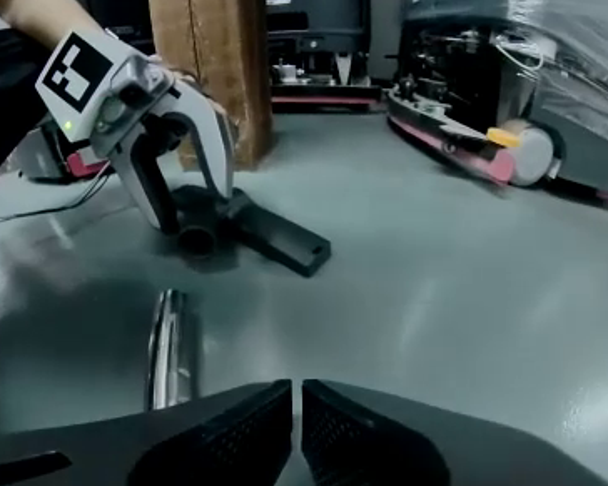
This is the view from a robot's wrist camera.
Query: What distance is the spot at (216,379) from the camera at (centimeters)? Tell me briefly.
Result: The depth of the spot at (216,379) is 16.9 centimeters.
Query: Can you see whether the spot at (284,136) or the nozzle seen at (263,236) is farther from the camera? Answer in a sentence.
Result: Comparing the nozzle seen at (263,236) and the spot at (284,136), the more distant object is the spot at (284,136).
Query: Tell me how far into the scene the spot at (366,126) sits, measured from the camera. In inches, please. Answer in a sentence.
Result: In this image, the depth of the spot at (366,126) is roughly 30.0 inches.
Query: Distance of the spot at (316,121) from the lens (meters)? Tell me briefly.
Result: The spot at (316,121) sits 0.805 meters from the camera.
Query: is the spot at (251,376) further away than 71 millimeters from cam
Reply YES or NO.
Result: YES
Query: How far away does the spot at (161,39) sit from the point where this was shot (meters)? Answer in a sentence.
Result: From the viewpoint of this photo, the spot at (161,39) is 0.310 meters away.
